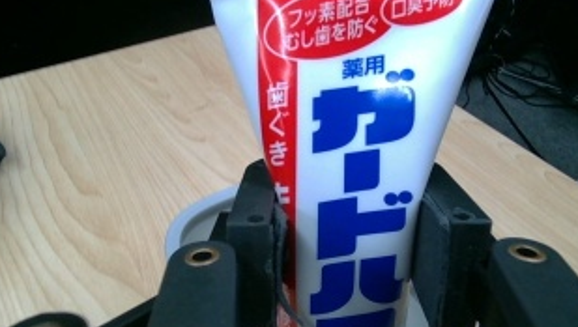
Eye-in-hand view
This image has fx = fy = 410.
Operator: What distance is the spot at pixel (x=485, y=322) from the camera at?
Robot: roughly 7.0 centimetres
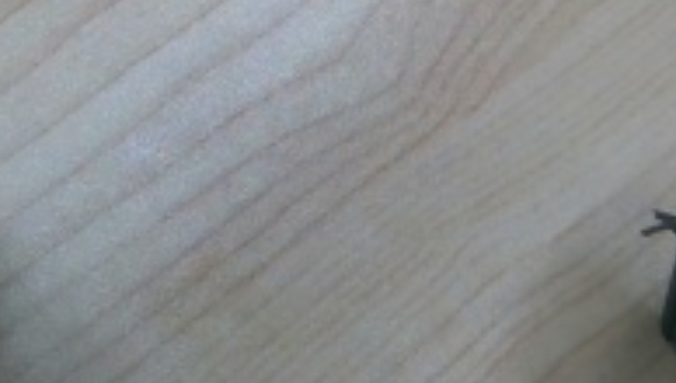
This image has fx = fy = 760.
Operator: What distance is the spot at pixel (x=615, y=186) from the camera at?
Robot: roughly 11.0 centimetres
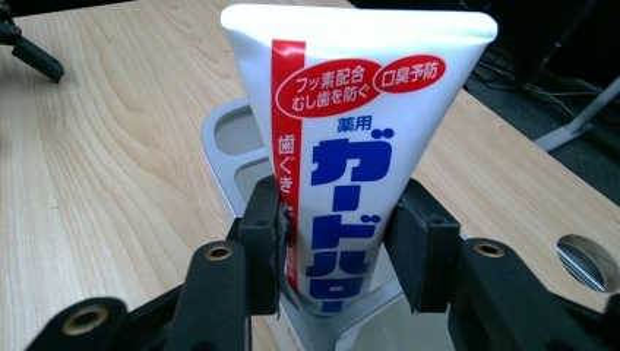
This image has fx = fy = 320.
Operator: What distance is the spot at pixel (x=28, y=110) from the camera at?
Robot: roughly 29.2 centimetres
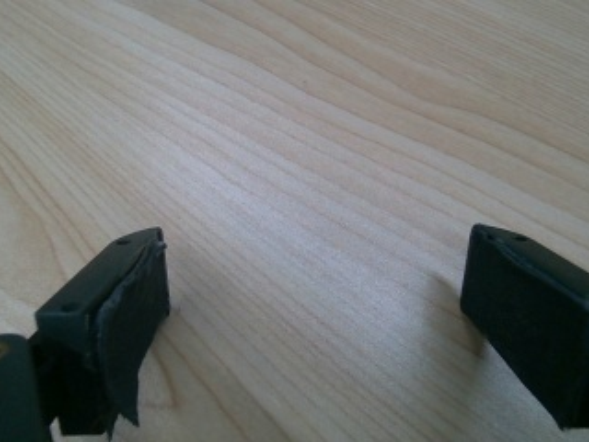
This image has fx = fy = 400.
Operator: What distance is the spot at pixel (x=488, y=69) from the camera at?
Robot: roughly 15.1 centimetres
